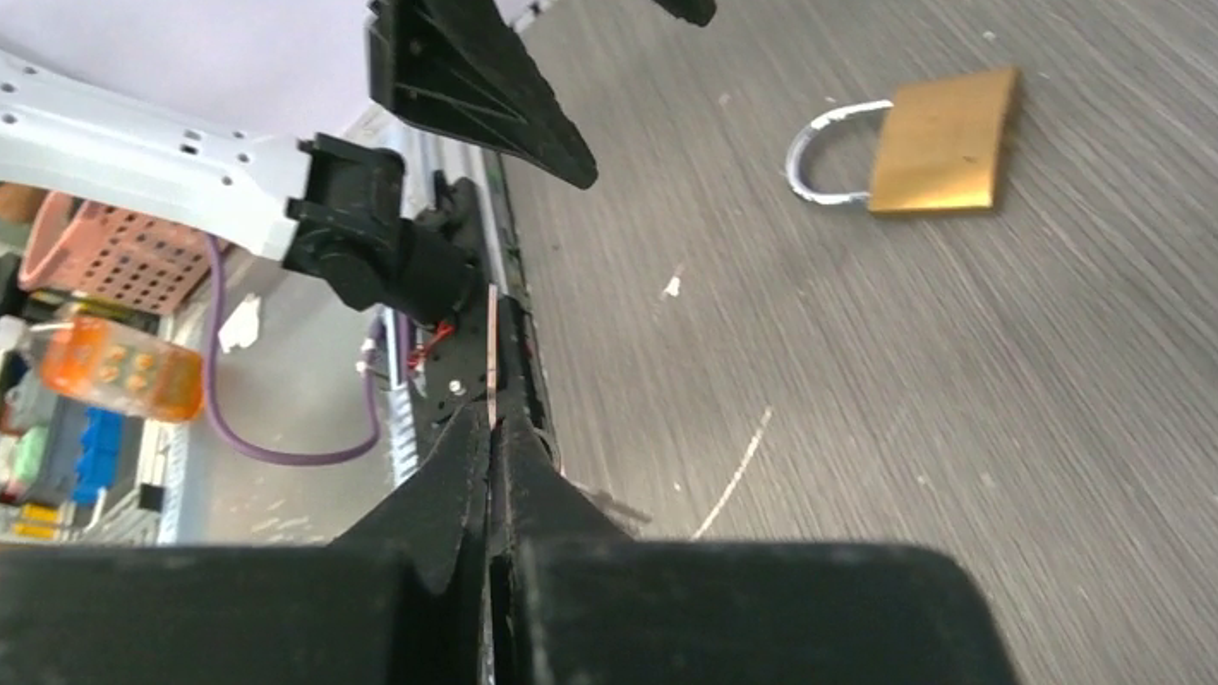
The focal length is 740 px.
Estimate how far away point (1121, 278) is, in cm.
27.2
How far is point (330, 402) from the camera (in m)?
0.632
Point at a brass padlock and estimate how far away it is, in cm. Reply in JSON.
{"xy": [939, 148], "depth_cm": 32.0}
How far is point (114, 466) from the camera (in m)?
3.304
